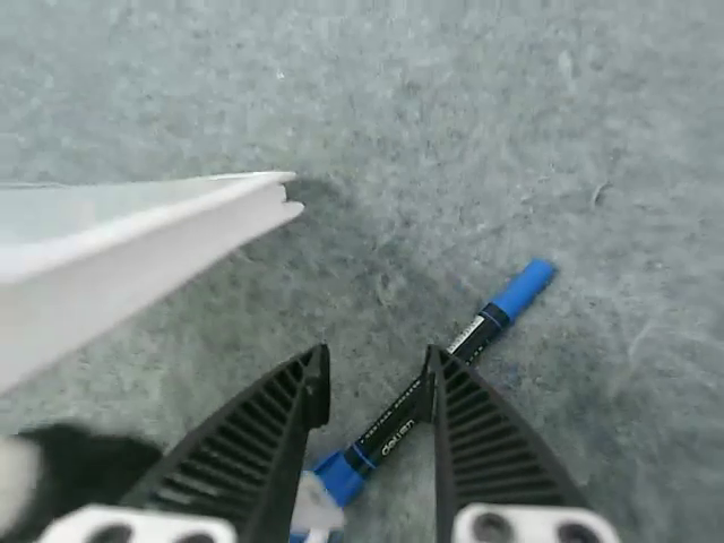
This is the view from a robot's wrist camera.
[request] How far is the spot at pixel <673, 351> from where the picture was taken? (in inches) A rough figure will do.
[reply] It's about 7 in away.
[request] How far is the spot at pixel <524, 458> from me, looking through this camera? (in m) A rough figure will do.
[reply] 0.09 m or so.
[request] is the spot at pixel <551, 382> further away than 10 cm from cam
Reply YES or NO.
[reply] YES
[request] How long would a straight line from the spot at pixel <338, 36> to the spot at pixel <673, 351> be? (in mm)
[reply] 236 mm or so.
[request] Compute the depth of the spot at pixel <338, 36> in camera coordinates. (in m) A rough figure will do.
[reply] Approximately 0.29 m.
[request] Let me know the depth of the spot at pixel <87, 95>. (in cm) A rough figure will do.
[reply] About 34 cm.
